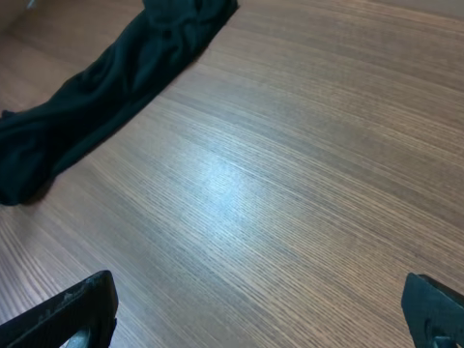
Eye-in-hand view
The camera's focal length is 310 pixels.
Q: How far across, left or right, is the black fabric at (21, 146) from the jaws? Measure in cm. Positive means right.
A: -32
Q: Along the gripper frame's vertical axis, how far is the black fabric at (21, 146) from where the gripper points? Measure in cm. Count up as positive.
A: -6
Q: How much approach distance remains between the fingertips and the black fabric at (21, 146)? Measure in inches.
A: 12
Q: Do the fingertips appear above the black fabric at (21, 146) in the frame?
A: no
